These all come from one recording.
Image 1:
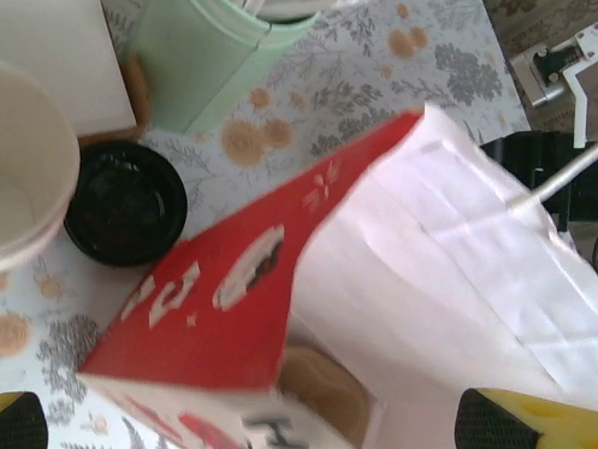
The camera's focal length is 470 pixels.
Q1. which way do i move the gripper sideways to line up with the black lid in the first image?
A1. left

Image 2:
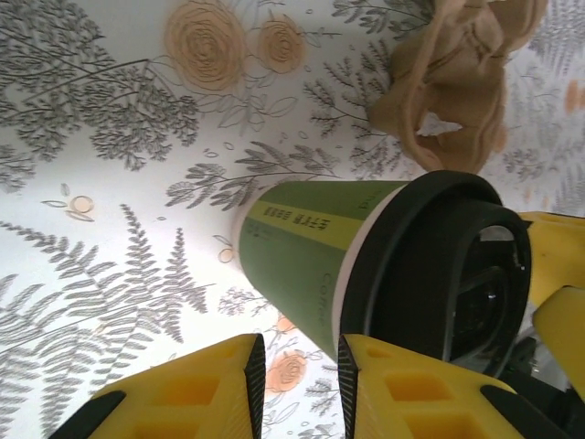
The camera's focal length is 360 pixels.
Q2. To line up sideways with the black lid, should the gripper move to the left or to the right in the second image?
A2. right

